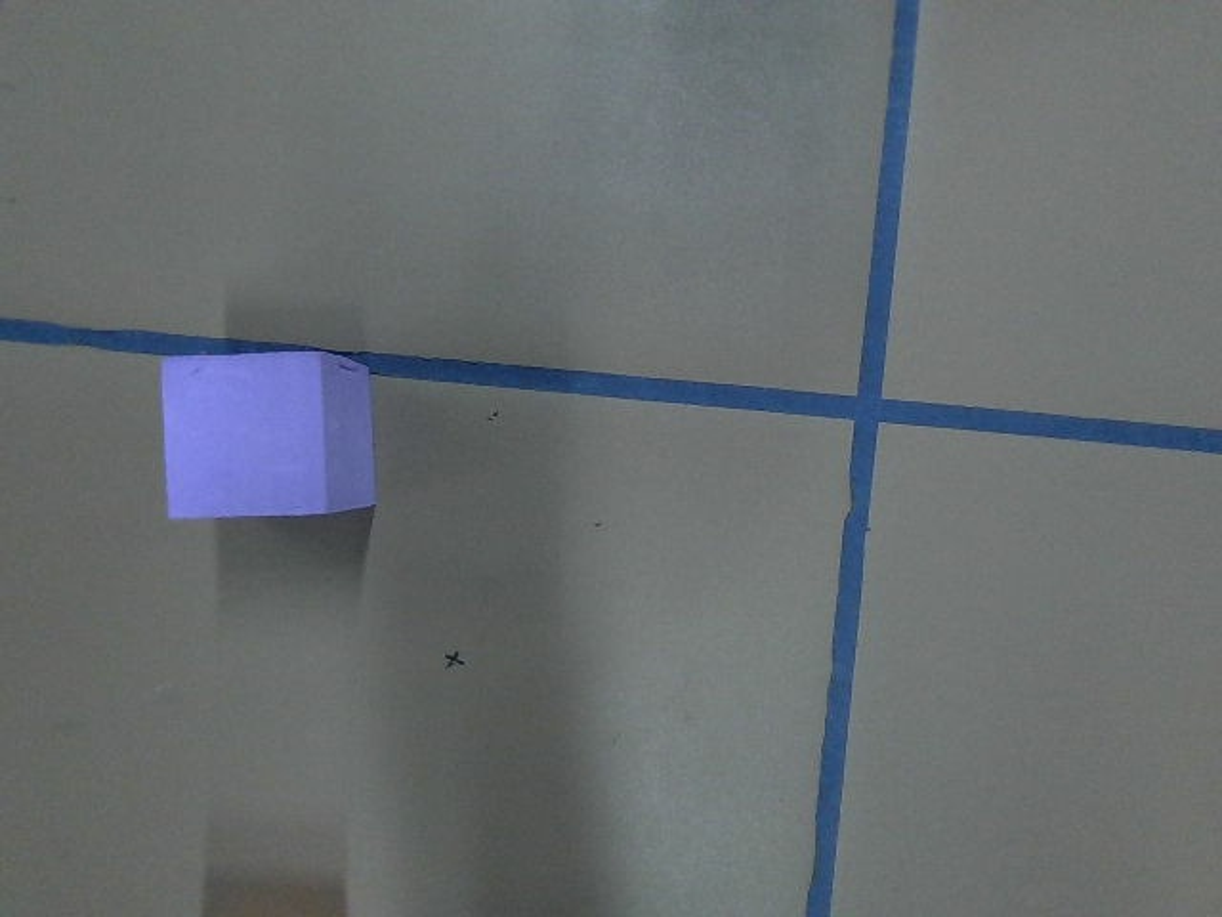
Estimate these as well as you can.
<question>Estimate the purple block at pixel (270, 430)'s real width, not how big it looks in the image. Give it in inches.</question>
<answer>That'd be about 3.0 in.</answer>
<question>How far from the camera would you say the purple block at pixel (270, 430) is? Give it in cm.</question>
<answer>Roughly 32.5 cm.</answer>
